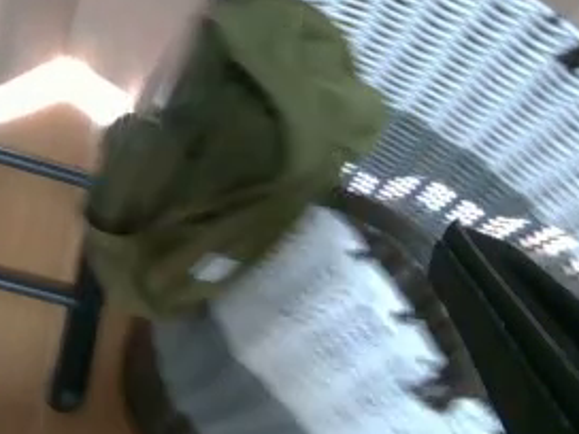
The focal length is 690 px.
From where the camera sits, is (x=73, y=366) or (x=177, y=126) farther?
(x=73, y=366)

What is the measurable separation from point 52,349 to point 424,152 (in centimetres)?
43.3

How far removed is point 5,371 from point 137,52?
0.434 metres

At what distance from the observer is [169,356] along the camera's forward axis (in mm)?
591

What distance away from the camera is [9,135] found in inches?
31.47

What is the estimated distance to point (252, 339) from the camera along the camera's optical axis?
467 mm

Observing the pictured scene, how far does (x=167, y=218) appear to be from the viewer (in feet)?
1.283

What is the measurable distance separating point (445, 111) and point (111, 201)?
35.0cm

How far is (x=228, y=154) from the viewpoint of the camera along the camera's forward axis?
364mm

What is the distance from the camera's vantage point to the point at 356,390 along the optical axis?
0.430 metres

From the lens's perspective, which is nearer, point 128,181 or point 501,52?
point 128,181

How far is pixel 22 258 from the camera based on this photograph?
0.746 meters

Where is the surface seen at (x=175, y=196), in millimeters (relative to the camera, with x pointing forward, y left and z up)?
(391, 65, 11)

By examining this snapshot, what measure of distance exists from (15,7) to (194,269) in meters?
0.545

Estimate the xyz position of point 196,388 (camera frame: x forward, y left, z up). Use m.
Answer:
(0.560, 0.075, -0.143)

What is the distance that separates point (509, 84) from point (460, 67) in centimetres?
4.1

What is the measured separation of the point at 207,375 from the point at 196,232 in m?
0.201

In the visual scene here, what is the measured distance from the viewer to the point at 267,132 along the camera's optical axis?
34.6 cm

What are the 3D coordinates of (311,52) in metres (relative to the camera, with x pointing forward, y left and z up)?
(0.360, -0.010, 0.082)

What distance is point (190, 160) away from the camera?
1.259 ft

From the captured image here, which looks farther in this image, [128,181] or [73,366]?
[73,366]
